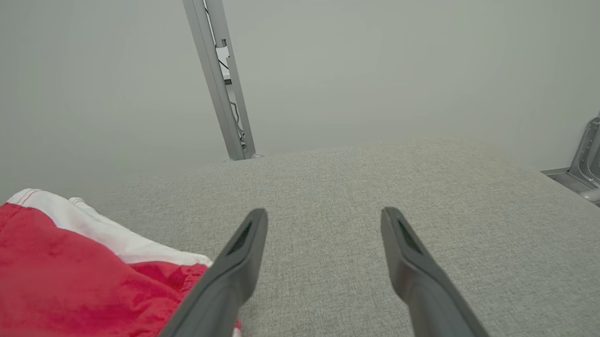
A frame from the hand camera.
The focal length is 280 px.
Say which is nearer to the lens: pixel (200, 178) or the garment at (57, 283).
the garment at (57, 283)

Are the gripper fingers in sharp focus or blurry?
Slightly blurry

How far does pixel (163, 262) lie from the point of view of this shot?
roughly 0.213m

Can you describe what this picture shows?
A two-fingered gripper is held over a grey fabric-textured surface, with a red and white cloth on the left and a metal post standing near the far edge.

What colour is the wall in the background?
The wall is a pale grey.

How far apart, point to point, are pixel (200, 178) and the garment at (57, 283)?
roughly 0.183m

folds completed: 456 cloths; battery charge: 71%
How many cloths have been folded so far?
456 cloths

